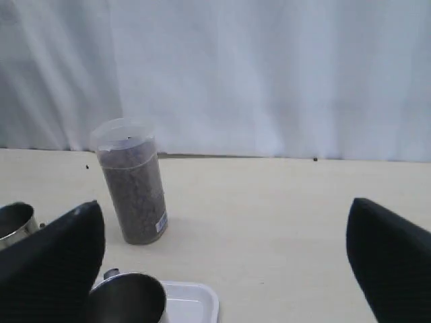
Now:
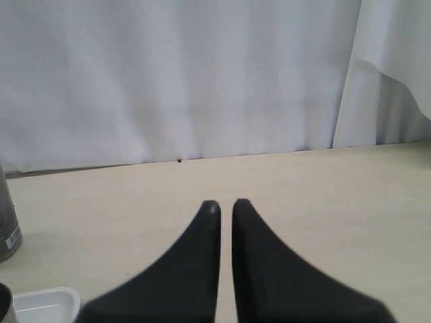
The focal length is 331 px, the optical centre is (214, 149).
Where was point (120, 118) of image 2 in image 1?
[258, 111]
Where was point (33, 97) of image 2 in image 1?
[181, 87]
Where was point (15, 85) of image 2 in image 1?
[167, 75]
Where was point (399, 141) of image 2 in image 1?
out of view
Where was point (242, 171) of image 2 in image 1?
[391, 182]
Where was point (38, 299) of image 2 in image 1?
[181, 291]
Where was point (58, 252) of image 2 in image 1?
[197, 242]
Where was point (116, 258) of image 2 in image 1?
[250, 262]
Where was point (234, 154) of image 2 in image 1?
[381, 159]
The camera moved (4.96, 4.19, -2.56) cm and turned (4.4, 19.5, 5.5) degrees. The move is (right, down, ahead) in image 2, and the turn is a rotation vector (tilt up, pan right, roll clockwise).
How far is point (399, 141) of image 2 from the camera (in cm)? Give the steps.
Same point in image 1: out of view, so can't triangulate
Depth by eye ≈ 83.1 cm
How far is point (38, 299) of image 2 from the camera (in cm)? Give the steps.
Same point in image 1: (181, 291)
Lens distortion: small
With the camera's turn undone = (181, 291) rotated by (-4.4, -19.5, -5.5) degrees = (72, 346)
Parallax in y = 346 − 299 = 47 px
Pixels from centre = 346 − 149 = 197 px
Depth = (focal length × move down − pixels from centre × move ahead) / parallax = (331 × 4.19 − 197 × (-2.56)) / 47 = (1386.89 − (-504.32)) / 47 = 1891.21 / 47 = 40.2 cm
